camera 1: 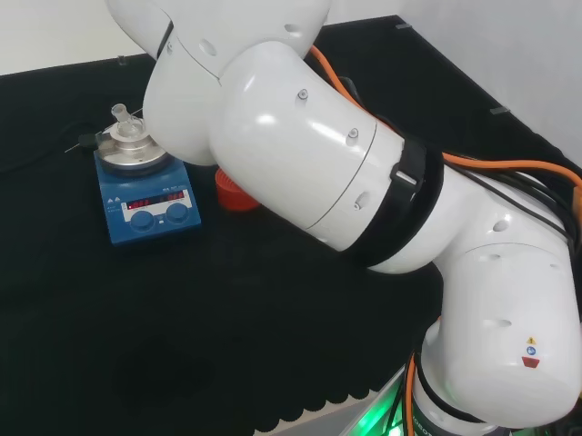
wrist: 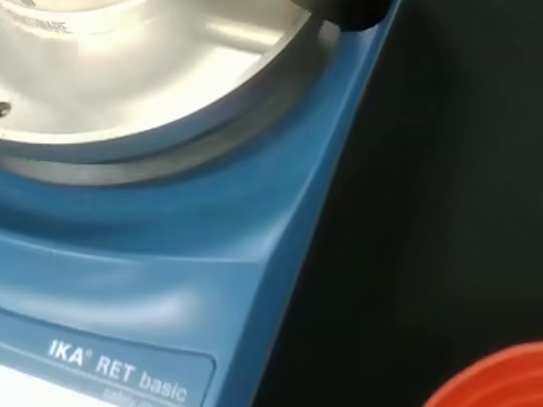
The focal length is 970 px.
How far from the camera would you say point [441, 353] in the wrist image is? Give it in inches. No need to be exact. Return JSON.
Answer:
{"value_in": 13}
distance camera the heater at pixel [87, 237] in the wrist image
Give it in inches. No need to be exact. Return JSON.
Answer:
{"value_in": 12}
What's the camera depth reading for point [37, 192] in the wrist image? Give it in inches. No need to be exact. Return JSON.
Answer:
{"value_in": 12}
